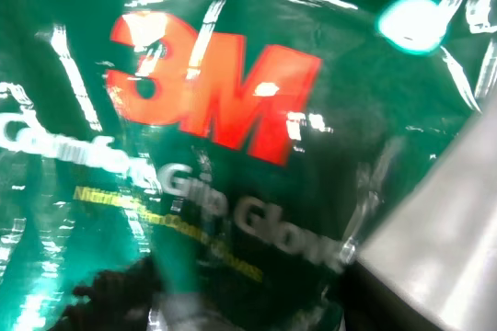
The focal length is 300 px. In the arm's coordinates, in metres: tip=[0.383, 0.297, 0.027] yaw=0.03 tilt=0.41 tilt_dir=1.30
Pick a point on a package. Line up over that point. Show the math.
Package: at (205, 134)
Spot straight below the gripper: (240, 254)
Error right in the image ≈ -0.013 m
Error up in the image ≈ 0.045 m
Image right, in the arm's axes = (cos(yaw), sin(yaw)) = (cos(0.03), sin(0.03)) = (1.000, 0.030)
Image up, in the arm's axes = (-sin(yaw), cos(yaw)) = (-0.030, 1.000)
Move = error right × image right + error up × image up = -0.013 × (1.000, 0.030) + 0.045 × (-0.030, 1.000) = (-0.014, 0.045) m
Target = tip + move = (0.383, 0.297) + (-0.014, 0.045) = (0.369, 0.342) m
Length of the move = √((-0.014)² + 0.045²) = 0.047 m
Lined up already (within 0.02 m)? 0.047 ≥ 0.02, so no
